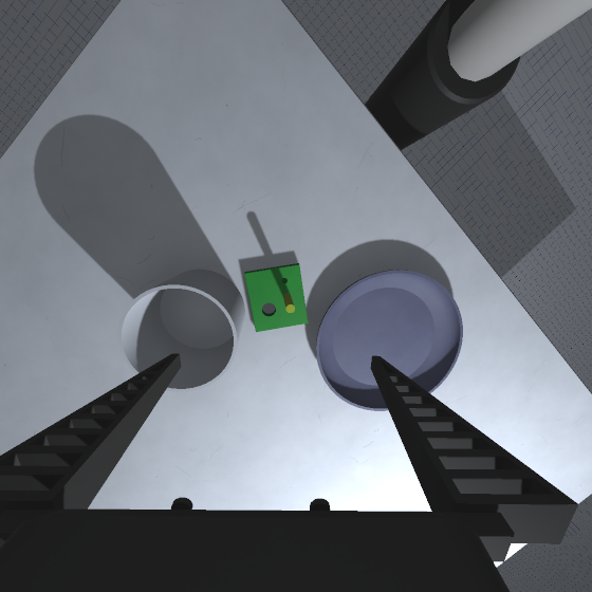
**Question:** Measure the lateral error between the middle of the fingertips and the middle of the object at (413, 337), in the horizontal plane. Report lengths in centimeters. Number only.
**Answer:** 14

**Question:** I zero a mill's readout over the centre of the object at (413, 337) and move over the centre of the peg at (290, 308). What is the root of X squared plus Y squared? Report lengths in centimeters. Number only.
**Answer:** 13

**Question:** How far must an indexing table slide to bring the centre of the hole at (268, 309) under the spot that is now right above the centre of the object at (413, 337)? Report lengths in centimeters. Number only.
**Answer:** 14

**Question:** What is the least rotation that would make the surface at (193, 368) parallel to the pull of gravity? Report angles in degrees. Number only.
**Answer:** 0

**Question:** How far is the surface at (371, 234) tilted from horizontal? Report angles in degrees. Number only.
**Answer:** 0

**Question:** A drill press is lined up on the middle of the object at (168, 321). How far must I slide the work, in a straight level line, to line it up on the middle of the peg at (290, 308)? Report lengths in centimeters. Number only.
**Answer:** 9

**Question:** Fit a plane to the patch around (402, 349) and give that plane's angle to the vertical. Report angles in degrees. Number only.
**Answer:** 90

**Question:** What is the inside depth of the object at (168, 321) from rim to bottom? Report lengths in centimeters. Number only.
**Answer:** 8

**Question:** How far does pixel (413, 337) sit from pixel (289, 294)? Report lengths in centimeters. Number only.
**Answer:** 16

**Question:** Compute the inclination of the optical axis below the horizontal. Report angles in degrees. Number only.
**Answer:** 75

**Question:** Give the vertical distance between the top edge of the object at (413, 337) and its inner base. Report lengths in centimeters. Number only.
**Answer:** 2

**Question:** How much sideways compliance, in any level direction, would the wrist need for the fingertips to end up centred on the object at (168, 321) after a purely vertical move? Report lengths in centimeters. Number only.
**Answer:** 8

